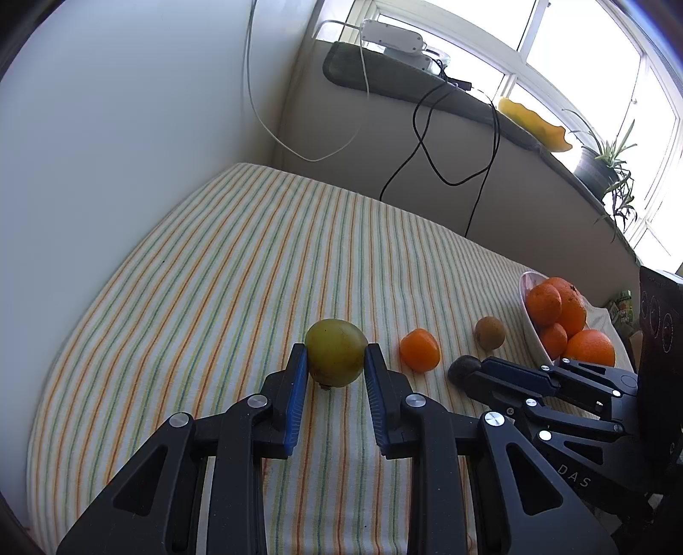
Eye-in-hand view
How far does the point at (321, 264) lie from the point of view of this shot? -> Roughly 19.3 cm.
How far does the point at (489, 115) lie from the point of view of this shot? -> Roughly 33.1 cm.
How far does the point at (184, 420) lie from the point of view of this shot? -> Roughly 6.5 cm.
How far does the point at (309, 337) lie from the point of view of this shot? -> Roughly 11.9 cm.
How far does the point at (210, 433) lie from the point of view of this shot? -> Roughly 6.5 cm.
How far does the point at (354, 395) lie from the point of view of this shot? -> Roughly 13.1 cm.
